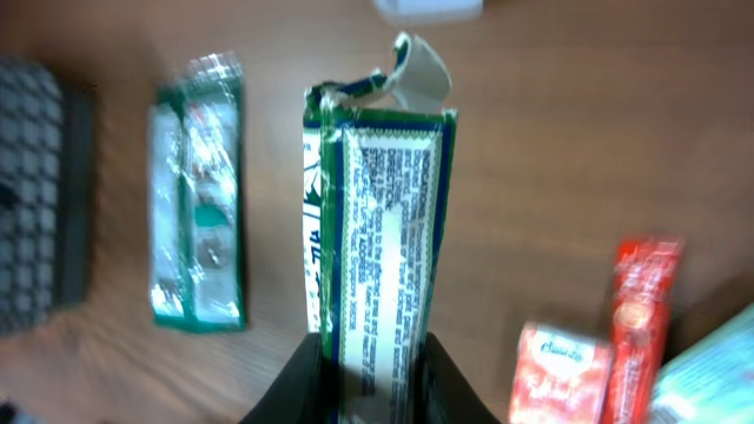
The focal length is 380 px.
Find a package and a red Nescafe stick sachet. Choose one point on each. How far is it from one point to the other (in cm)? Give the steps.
Package: at (197, 111), depth ≈ 42.9 cm
Red Nescafe stick sachet: at (648, 257), depth ≈ 25.4 cm
Gap across the image ≈ 40.9 cm
Depth gap = 42.9 - 25.4 = 17.5 cm
Distance = √(gap across the image² + depth gap²) = √(40.9² + 17.5²) = 44.5 cm
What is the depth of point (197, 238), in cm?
42.3
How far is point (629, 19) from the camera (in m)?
0.263
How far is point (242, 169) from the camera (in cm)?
41.5
